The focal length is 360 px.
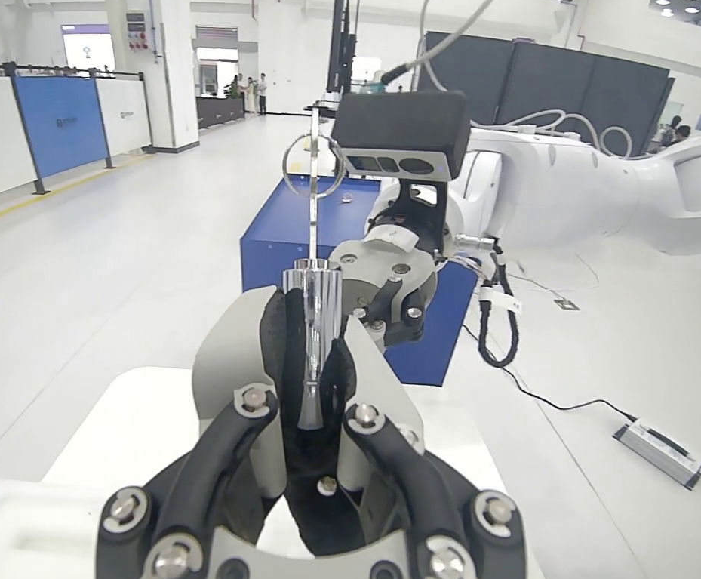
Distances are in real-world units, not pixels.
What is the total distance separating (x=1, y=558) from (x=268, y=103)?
7.788 m

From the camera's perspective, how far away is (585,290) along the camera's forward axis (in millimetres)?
2677

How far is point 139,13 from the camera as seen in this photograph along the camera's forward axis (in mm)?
4717

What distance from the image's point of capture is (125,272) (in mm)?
2108

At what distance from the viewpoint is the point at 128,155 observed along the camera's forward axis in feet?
17.343

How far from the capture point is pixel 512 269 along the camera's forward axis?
2883 mm

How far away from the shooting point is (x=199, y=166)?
4.873 meters

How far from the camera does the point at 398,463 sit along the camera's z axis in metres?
0.081

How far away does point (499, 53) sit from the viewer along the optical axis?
3804 mm

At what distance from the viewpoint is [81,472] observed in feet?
1.316

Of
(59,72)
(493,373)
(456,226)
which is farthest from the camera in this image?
(59,72)

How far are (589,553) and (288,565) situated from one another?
4.513ft

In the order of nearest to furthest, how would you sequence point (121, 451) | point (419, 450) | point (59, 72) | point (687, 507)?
1. point (419, 450)
2. point (121, 451)
3. point (687, 507)
4. point (59, 72)

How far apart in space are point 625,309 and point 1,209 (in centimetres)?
500.9

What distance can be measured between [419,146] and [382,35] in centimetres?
718.3

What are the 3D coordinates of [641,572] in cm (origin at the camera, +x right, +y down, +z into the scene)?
(83.4, 79.4, 95.7)

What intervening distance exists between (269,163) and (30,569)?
5.470 meters

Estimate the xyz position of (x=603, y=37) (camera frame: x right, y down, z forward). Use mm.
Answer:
(3958, -3945, 6020)

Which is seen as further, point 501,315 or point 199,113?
point 199,113

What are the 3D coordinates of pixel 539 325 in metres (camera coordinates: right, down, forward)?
(1.081, 0.210, 2.154)

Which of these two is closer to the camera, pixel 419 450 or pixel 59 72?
pixel 419 450

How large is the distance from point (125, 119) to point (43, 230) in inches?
120.51
